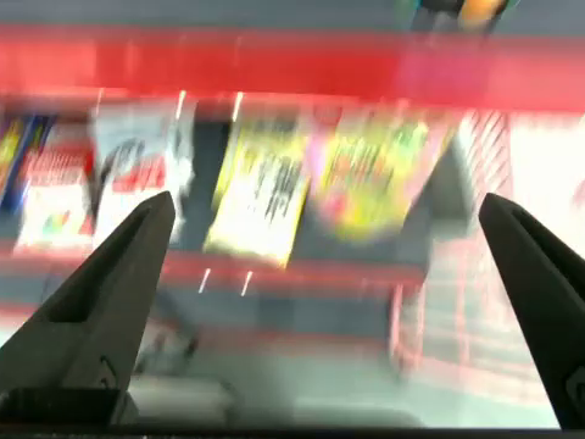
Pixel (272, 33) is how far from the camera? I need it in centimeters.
Roughly 21.4 centimeters.
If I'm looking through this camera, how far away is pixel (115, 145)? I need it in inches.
25.3 inches, roughly.
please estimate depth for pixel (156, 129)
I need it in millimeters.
Estimated at 649 millimeters.
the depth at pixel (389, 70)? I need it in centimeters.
Roughly 21.5 centimeters from the viewpoint.
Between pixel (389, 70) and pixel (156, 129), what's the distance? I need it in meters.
Best guess: 0.516 meters.
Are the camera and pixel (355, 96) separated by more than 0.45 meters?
No.
